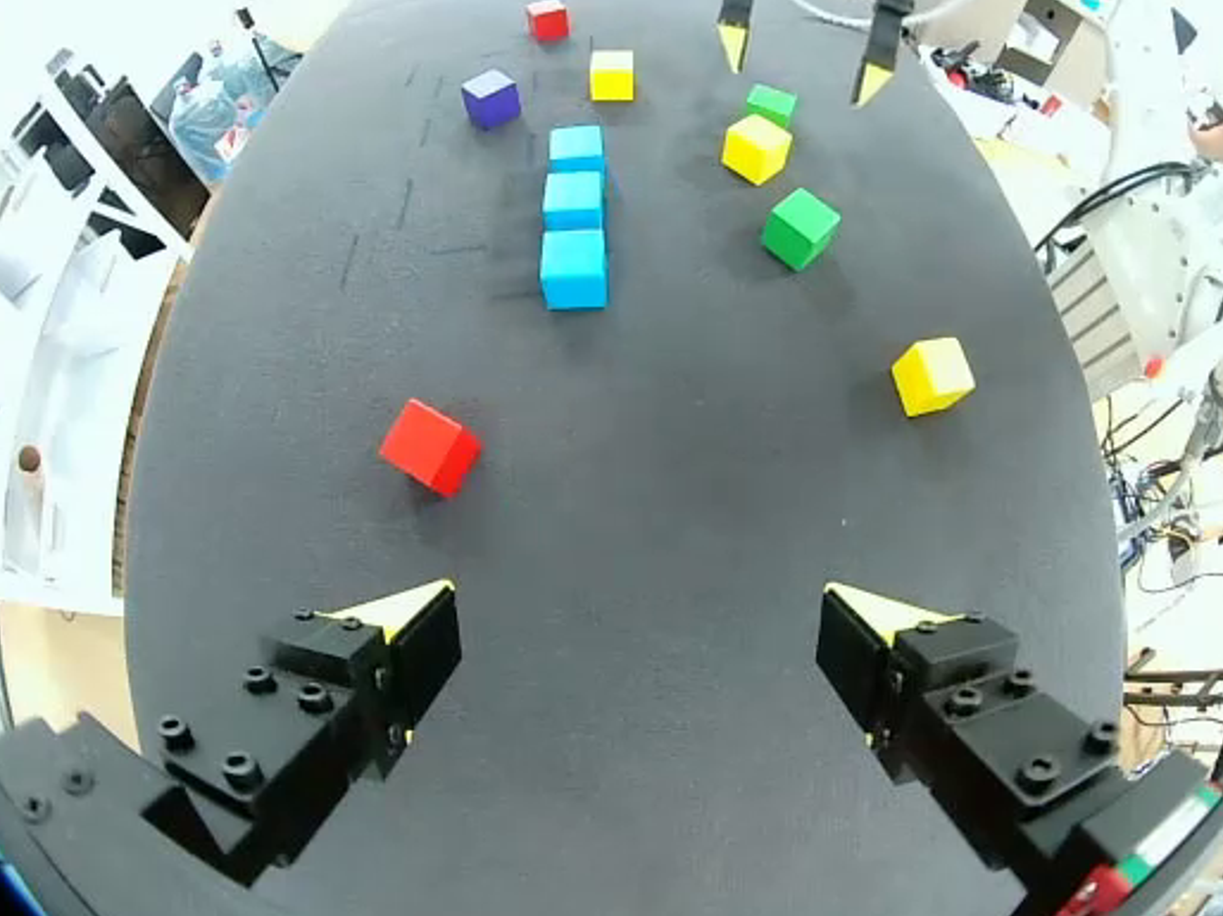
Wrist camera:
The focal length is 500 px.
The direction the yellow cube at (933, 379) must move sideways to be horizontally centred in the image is left.
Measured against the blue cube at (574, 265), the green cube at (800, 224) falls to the right in the image.
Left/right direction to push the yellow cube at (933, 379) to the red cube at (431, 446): left.
